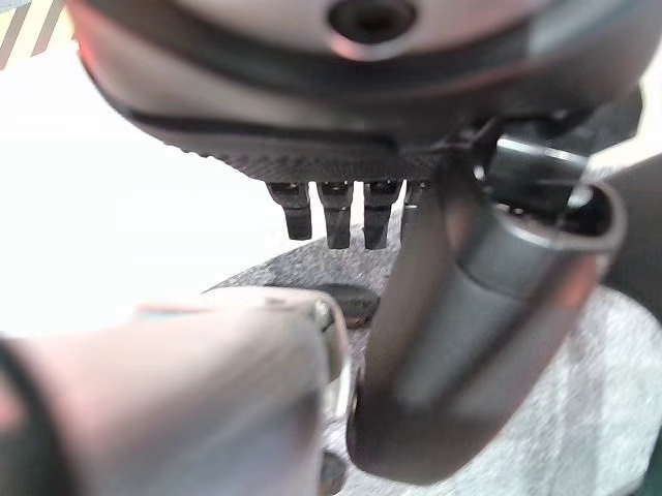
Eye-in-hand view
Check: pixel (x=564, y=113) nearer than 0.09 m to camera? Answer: yes
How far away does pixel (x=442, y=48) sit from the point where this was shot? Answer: around 4.6 cm
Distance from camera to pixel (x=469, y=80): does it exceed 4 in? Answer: no
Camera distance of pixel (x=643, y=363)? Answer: around 61.3 cm
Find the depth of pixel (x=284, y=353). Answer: around 11.8 cm
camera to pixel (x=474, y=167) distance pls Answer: around 6.0 cm
